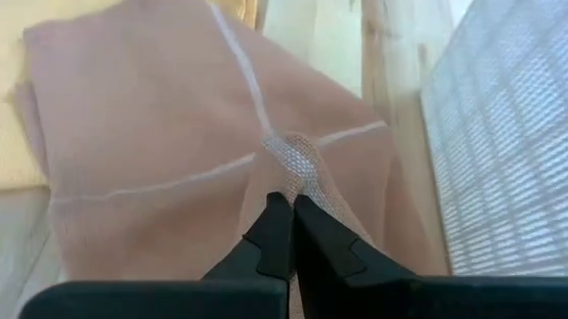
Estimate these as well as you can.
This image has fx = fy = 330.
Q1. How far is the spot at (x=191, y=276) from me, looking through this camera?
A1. 206 millimeters

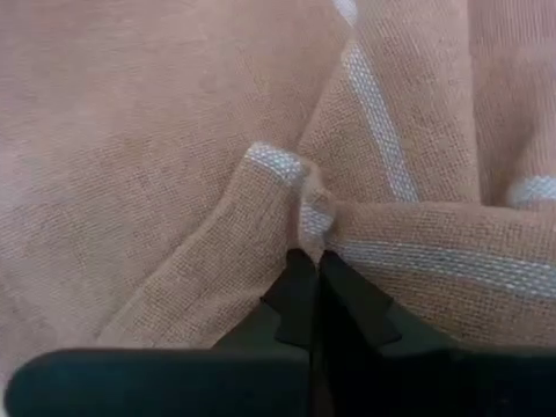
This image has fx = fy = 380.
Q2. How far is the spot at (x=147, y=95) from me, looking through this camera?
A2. 122 millimeters

